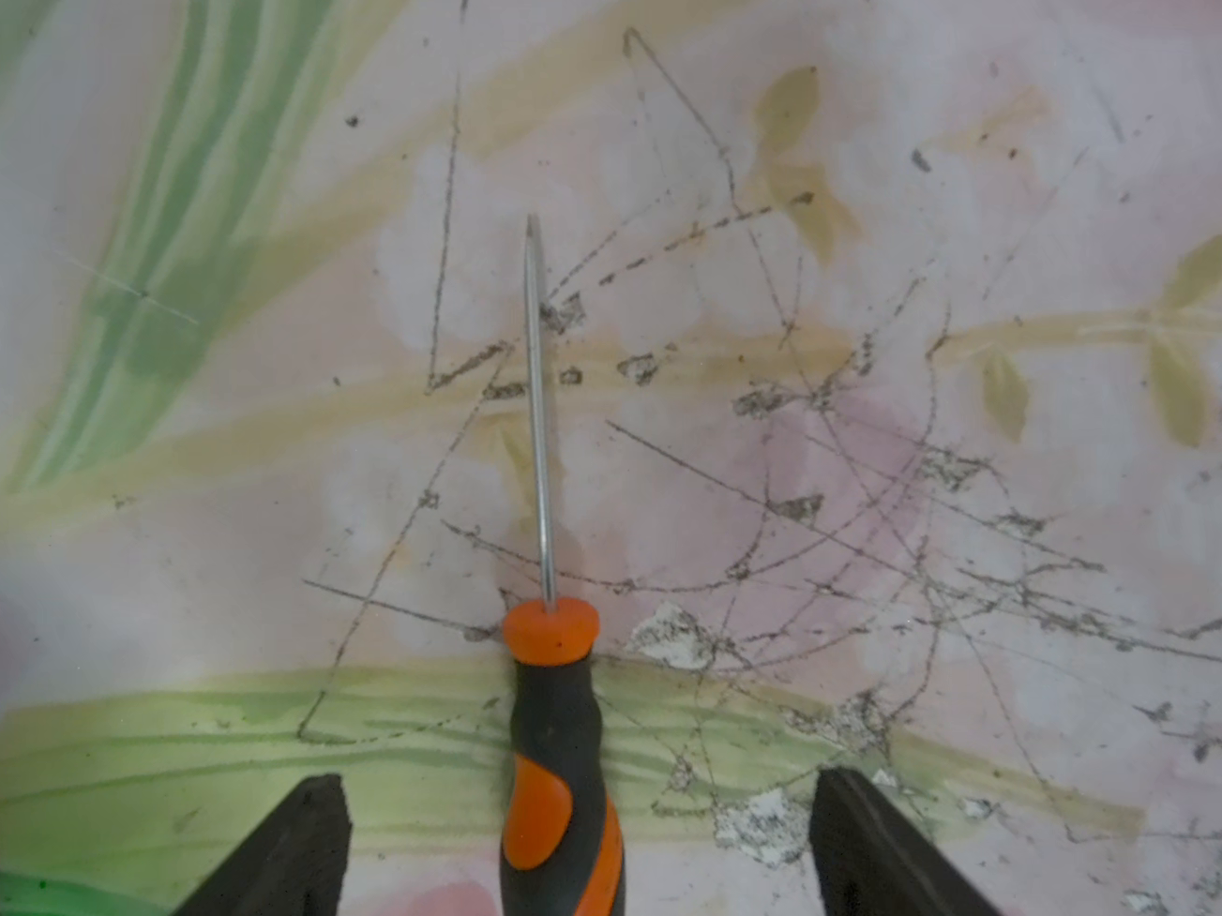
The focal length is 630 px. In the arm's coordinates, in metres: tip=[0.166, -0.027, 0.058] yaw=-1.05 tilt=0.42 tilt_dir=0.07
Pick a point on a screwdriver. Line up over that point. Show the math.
Screwdriver: pixel (561, 839)
Spot straight below the gripper: (552, 715)
Offset right in the image ≈ 0.001 m
Offset up in the image ≈ -0.022 m
Image right, in the arm's axes = (cos(yaw), sin(yaw)) = (cos(-1.05), sin(-1.05)) = (0.498, -0.867)
Image up, in the arm's axes = (-sin(yaw), cos(yaw)) = (0.867, 0.498)
Move = offset right * image right + offset up * image up = 0.001 * (0.498, -0.867) + (-0.022) * (0.867, 0.498) = (-0.019, -0.012) m
Goal = tip + move = (0.166, -0.027) + (-0.019, -0.012) = (0.147, -0.039) m
Distance to move = sqrt((-0.019)^2 + (-0.012)^2) = 0.022 m
Lined up already (within 0.02 m)? 0.022 >= 0.02, so no
